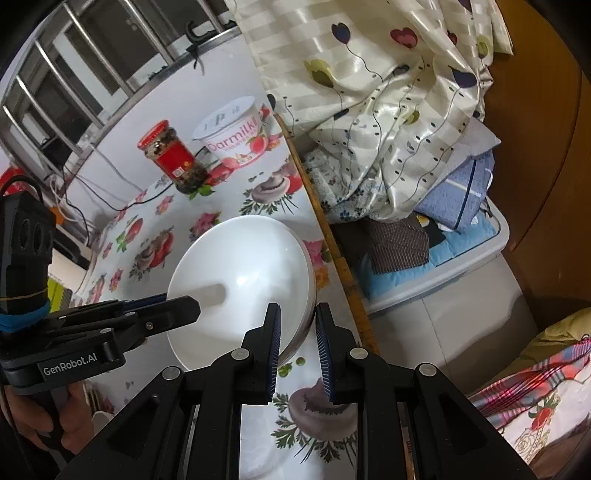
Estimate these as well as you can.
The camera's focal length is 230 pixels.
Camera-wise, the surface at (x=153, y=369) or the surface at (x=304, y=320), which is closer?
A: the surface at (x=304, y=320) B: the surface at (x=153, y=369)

A

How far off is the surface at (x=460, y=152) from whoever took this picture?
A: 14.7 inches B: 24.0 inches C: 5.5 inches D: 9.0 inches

A

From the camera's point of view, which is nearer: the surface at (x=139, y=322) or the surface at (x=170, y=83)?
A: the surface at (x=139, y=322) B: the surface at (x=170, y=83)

A

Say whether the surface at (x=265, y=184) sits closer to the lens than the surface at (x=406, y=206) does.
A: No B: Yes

B

